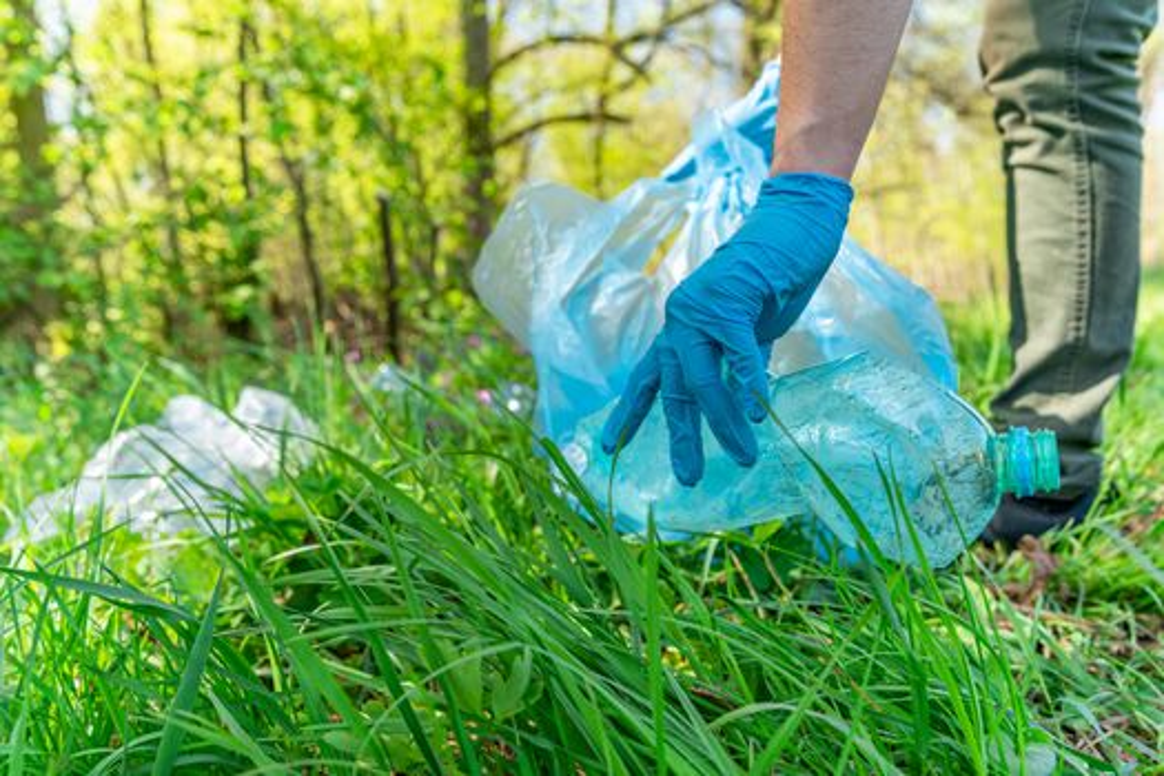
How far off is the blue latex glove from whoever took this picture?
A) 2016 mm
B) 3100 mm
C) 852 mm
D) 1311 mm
C
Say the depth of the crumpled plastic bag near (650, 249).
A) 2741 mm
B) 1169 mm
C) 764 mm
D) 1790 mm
B
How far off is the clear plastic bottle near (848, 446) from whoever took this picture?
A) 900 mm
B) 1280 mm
A
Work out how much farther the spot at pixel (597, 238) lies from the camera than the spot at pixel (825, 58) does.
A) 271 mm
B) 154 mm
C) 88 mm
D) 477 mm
A
